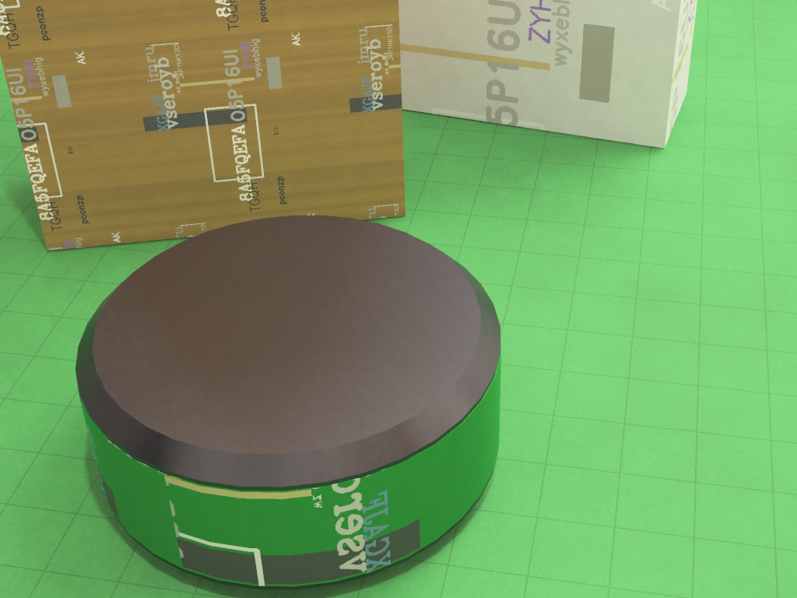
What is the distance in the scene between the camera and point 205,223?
0.34 meters

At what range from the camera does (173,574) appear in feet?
0.80

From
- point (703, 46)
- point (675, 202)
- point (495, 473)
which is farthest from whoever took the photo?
point (703, 46)

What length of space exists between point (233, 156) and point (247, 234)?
0.181ft

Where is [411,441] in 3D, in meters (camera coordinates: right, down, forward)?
(0.002, 0.025, 0.224)

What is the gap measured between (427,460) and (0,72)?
262 mm

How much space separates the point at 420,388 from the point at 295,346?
1.08 inches

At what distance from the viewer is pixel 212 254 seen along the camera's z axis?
10.60 inches

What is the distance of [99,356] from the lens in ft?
0.80

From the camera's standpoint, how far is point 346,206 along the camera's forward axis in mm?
338

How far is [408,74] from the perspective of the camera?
38.3cm

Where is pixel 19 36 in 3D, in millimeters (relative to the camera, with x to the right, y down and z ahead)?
(-90, -62, 298)

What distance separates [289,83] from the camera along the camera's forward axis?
1.031 ft

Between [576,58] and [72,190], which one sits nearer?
[72,190]

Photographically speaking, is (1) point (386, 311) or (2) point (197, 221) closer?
(1) point (386, 311)

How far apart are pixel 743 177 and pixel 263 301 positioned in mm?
163

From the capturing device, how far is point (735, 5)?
1.468 ft
